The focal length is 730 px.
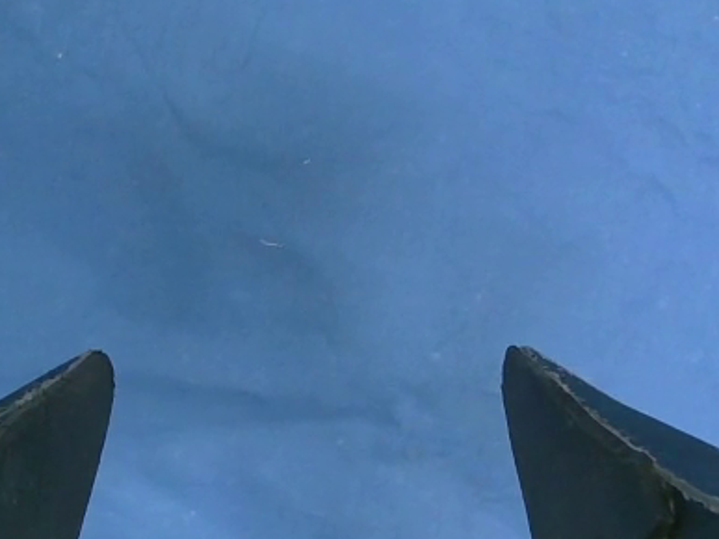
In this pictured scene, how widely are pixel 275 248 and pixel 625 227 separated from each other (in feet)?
0.389

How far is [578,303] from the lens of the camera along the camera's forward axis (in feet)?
0.824

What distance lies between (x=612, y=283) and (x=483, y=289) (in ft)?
0.155

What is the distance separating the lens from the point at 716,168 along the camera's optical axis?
9.77 inches

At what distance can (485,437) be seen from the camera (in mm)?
259

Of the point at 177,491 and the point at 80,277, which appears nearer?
the point at 80,277

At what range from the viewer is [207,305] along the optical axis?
8.77 inches

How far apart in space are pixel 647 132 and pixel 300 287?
12.5cm

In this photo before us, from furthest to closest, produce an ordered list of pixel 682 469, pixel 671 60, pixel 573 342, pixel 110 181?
1. pixel 573 342
2. pixel 671 60
3. pixel 110 181
4. pixel 682 469

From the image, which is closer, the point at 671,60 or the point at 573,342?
the point at 671,60

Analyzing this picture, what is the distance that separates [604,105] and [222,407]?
0.157m

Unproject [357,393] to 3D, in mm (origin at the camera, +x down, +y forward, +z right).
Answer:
(41, 243, -1)

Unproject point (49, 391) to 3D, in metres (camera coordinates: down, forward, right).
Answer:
(0.020, 0.117, -0.050)

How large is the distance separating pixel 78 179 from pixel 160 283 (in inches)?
1.51

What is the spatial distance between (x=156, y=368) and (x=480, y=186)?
117 mm

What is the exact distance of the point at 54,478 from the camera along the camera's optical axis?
0.381ft

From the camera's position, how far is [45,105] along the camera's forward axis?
19.6 centimetres

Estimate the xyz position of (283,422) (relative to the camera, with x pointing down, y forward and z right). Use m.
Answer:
(0.050, 0.241, -0.025)

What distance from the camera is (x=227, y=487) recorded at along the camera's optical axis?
0.800 feet

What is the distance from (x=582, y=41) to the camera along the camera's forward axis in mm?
224

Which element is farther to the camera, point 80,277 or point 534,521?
point 80,277

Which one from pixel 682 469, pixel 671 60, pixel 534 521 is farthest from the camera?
pixel 671 60

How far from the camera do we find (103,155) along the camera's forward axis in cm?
20.3
